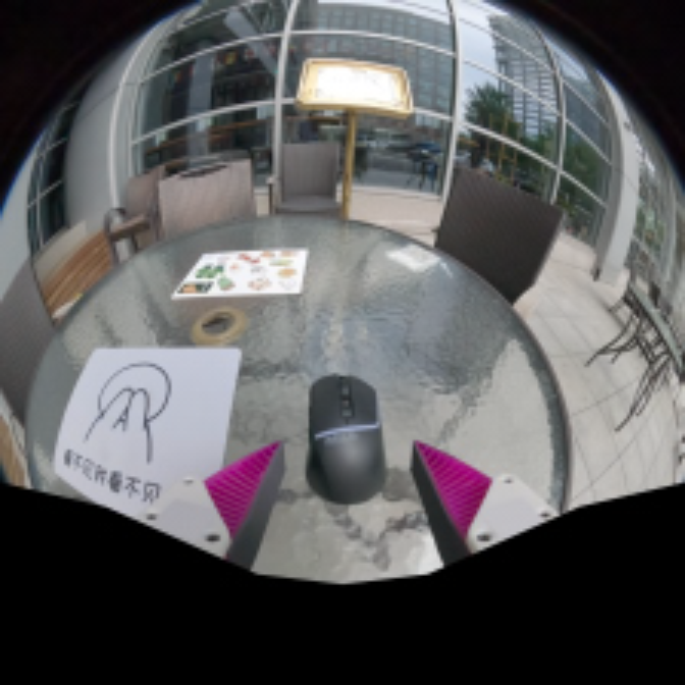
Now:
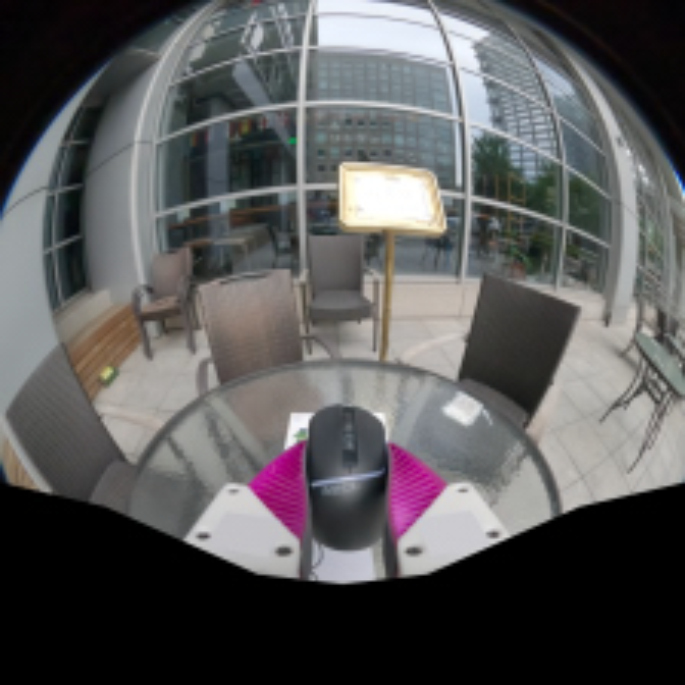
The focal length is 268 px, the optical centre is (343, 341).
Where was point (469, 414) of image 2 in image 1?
[421, 261]
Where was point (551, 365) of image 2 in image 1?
[534, 265]
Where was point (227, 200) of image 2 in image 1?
[205, 117]
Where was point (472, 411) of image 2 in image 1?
[426, 260]
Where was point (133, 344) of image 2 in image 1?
[105, 268]
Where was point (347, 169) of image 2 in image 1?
[312, 63]
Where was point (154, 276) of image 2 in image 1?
[127, 199]
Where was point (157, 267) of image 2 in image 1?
[131, 190]
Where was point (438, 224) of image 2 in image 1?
[405, 107]
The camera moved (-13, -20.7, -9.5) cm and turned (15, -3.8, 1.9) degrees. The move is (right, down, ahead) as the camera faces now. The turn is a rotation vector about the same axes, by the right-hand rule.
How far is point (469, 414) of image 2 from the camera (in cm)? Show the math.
Same point in image 1: (421, 261)
Lens distortion: too large to triangulate
Estimated depth ≈ 59.1 cm
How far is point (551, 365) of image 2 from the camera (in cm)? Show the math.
Same point in image 1: (534, 265)
Lens distortion: too large to triangulate
Estimated depth ≈ 88.0 cm
